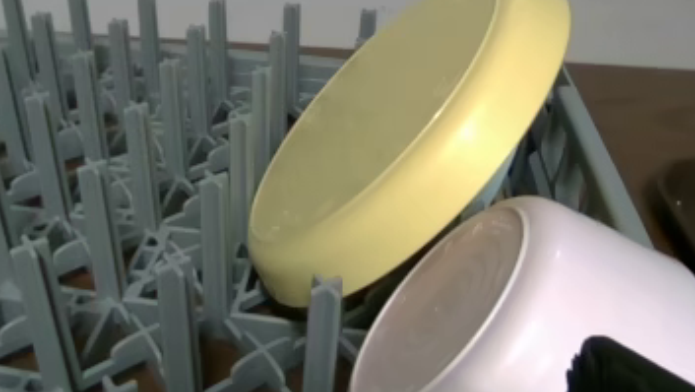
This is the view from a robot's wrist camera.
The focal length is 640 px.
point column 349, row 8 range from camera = 58.6cm
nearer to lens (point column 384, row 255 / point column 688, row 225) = point column 384, row 255
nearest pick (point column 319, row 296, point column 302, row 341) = point column 319, row 296
